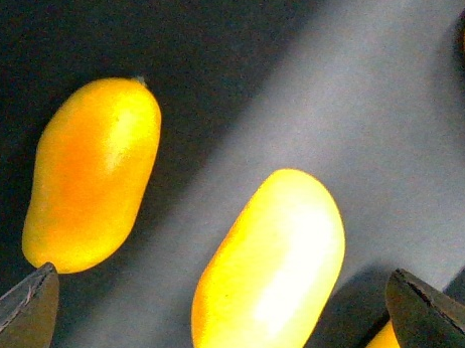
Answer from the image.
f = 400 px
How far off is the mango from whoever took this picture? Answer in a sentence.
That's 18.6 centimeters.
How far off is the orange neighbour from whoever took this picture? Answer in a sentence.
That's 20.5 centimeters.
How much higher or lower than the tool line is the mango, as seen by the wrist camera? Tell me briefly.
Estimate: 6.0 centimeters down.
Which way must you shift to be aligned with the mango: left or right? Tell me briefly.
The mango? right.
